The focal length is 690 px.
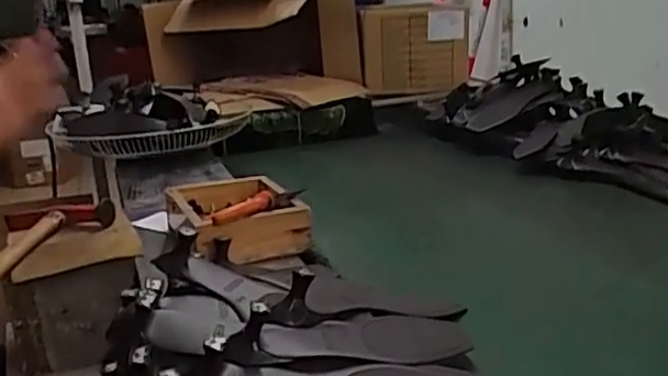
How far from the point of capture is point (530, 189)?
1.260 metres

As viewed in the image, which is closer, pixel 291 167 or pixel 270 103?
pixel 291 167

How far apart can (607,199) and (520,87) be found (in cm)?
68.1

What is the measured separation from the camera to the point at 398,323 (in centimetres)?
65.8

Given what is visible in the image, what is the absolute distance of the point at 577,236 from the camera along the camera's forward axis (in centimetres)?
105.7

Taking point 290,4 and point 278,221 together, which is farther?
point 290,4

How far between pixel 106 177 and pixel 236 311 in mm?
1021

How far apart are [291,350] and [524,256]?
562 millimetres

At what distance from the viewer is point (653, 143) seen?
4.382 ft

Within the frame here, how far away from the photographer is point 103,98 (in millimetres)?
1461

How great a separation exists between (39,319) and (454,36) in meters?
1.634

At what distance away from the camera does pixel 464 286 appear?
106.9cm

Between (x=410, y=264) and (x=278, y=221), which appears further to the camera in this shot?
(x=410, y=264)

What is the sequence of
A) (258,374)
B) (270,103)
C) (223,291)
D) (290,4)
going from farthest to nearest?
(290,4)
(270,103)
(223,291)
(258,374)

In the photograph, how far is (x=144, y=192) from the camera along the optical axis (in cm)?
121.9

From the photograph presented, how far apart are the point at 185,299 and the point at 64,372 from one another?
0.300m

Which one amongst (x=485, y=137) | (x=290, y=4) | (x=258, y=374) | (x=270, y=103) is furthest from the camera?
(x=290, y=4)

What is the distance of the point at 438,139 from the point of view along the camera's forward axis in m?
1.713

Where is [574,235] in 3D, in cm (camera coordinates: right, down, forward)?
(37.1, 7.4, 106.6)

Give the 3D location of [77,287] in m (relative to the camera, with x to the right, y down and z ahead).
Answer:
(-0.310, 0.120, 0.835)

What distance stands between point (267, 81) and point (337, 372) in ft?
5.194

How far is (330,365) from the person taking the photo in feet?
1.892

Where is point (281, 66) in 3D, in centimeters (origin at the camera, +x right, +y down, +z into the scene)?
(-18.7, -43.6, 247.7)
